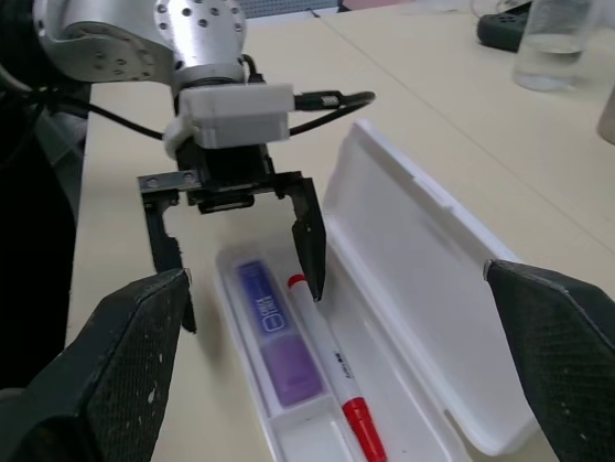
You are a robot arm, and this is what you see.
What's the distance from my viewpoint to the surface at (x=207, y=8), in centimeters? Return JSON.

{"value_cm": 26.1}

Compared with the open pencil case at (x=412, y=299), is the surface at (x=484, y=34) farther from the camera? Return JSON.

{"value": true}

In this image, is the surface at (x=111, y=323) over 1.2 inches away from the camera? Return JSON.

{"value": true}

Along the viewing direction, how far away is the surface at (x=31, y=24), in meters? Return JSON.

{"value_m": 0.263}

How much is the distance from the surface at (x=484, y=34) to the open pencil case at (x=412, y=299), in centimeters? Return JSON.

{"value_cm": 55.8}

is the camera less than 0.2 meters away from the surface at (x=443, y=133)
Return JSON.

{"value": false}

